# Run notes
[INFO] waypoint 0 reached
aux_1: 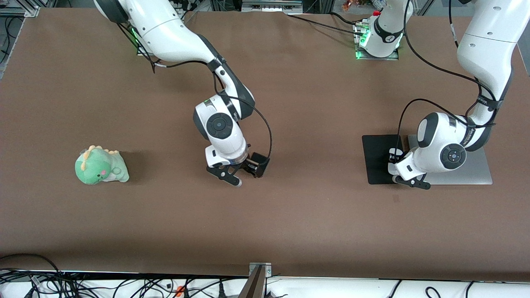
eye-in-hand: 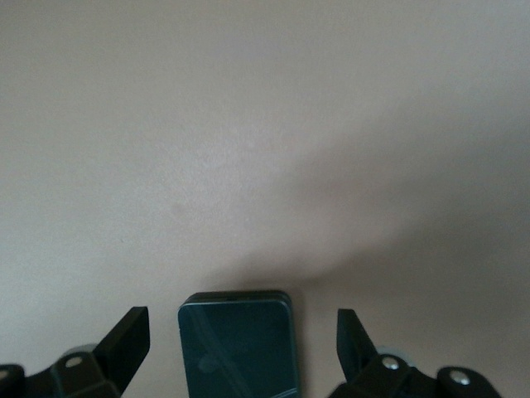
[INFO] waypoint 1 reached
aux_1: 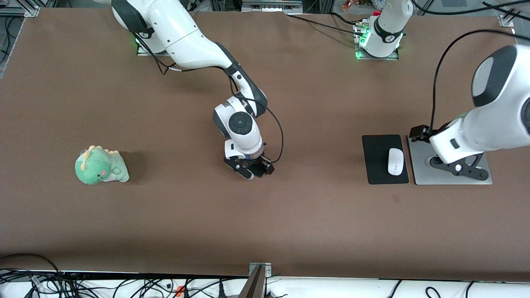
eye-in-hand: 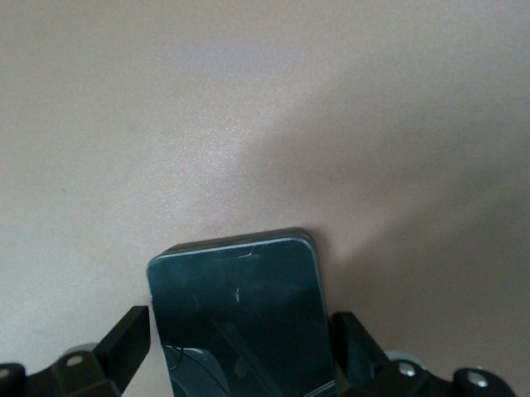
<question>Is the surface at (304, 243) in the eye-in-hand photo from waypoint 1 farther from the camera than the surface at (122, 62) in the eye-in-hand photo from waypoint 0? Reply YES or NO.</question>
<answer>NO</answer>
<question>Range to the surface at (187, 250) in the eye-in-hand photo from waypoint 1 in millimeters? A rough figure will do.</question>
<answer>About 136 mm</answer>
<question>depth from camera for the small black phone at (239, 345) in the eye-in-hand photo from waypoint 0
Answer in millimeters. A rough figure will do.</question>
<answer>About 203 mm</answer>
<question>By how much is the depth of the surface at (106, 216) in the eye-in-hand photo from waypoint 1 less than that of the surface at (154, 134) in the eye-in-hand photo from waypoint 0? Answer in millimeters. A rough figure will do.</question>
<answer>58 mm</answer>
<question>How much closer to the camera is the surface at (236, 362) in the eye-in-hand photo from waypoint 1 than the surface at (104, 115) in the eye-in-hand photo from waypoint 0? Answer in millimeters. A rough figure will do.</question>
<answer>83 mm</answer>
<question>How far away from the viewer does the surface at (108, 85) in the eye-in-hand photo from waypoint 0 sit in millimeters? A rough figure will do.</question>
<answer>About 216 mm</answer>
